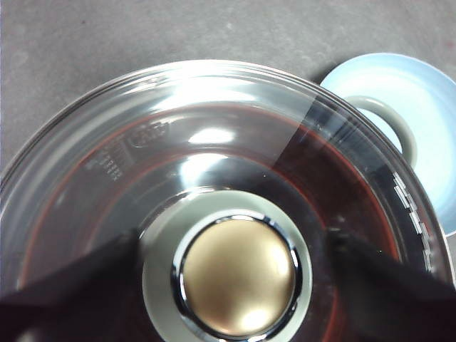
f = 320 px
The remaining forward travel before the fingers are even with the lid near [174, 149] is 62 millimetres.
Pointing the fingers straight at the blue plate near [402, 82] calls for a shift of 197 millimetres right and 36 millimetres up.
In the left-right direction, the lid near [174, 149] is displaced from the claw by 33 millimetres left.
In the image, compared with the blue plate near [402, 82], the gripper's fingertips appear lower.
